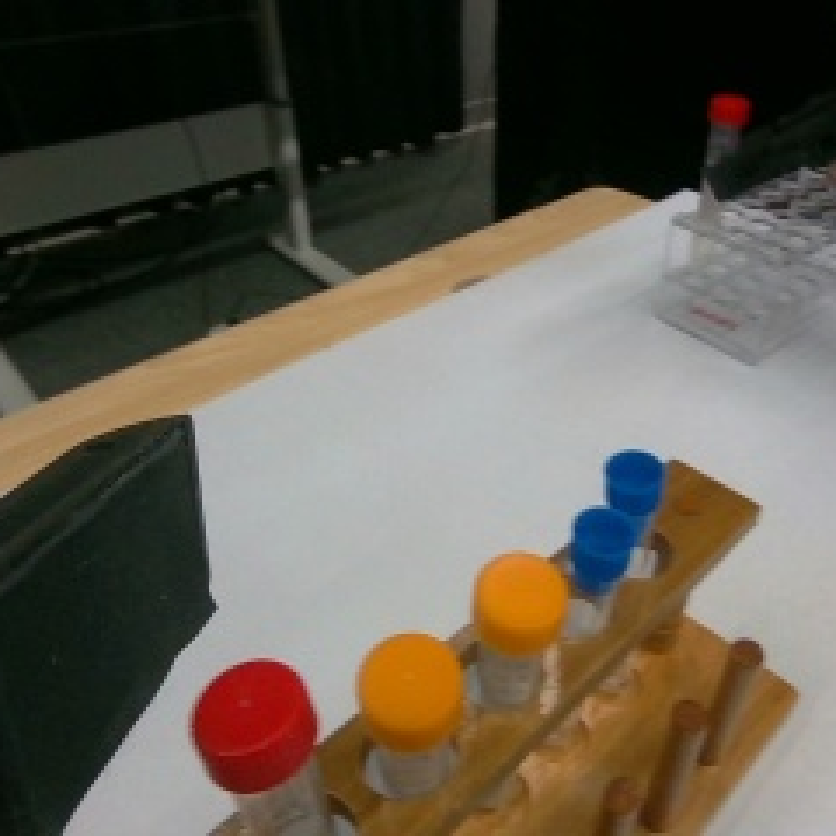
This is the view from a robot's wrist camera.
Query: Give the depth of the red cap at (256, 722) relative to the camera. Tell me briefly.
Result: About 12.9 centimeters.
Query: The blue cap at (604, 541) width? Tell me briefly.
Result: Looks like 1.4 centimeters.
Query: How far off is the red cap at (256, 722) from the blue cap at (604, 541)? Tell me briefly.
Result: About 8.9 centimeters.
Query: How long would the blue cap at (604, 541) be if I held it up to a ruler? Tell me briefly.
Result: 2.0 centimeters or so.
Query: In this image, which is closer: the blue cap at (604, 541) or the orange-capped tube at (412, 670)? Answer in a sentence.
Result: The orange-capped tube is nearer.
